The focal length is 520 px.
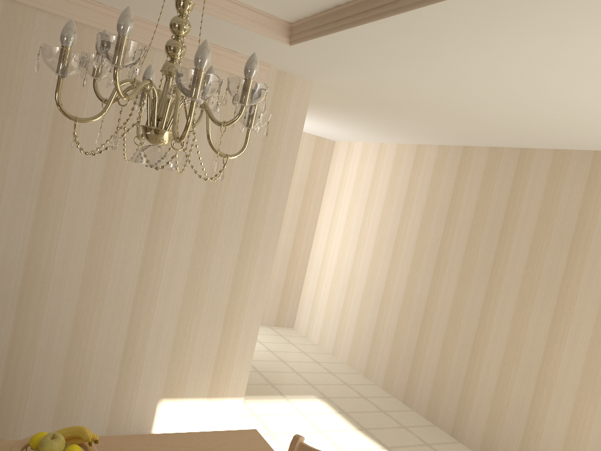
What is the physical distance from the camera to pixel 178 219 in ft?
10.7

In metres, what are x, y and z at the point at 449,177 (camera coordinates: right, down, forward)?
(1.41, -0.46, 4.92)

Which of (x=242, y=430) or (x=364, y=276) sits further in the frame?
(x=364, y=276)

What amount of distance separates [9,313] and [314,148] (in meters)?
4.35

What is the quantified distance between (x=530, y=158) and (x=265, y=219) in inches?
88.5

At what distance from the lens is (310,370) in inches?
209

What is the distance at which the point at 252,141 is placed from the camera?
11.2 feet

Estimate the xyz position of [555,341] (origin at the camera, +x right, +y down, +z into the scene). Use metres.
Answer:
(1.85, 0.84, 3.78)

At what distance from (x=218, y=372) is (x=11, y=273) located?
1454mm

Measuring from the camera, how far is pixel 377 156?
233 inches

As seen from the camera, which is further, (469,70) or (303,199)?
(303,199)

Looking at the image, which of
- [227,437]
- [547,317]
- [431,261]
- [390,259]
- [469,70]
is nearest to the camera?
[227,437]

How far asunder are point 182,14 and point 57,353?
8.07 feet

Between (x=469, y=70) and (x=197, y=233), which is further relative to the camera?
(x=197, y=233)

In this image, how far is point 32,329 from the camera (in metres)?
2.95

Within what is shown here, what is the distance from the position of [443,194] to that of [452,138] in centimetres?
59

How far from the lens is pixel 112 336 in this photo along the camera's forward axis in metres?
3.18

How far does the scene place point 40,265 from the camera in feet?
9.58

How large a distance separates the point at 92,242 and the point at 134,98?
5.98 feet

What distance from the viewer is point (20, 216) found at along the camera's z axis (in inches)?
111

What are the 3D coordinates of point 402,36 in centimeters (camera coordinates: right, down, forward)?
(45, -83, 228)

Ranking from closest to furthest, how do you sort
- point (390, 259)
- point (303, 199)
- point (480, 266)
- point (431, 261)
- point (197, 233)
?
1. point (197, 233)
2. point (480, 266)
3. point (431, 261)
4. point (390, 259)
5. point (303, 199)

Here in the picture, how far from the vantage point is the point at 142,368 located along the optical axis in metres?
3.30
